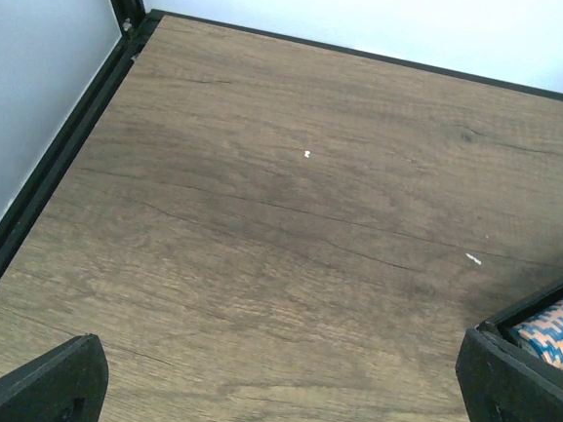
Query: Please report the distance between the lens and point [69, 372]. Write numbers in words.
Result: Three inches
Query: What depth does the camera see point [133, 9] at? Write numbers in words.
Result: Twenty inches
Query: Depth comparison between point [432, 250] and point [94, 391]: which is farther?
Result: Point [432, 250]
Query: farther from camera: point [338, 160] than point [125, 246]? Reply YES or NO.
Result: YES
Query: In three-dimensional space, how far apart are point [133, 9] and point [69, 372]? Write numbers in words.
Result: Twenty-one inches
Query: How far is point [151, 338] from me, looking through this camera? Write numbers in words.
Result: Eleven inches
